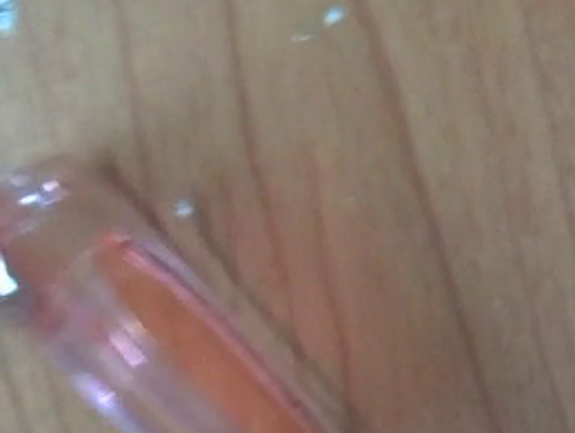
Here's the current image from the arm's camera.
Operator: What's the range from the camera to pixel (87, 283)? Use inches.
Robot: approx. 4.2 in
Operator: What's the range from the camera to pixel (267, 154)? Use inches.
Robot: approx. 4.2 in
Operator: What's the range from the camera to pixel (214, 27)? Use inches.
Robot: approx. 4.1 in
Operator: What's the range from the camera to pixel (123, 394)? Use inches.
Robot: approx. 4.4 in
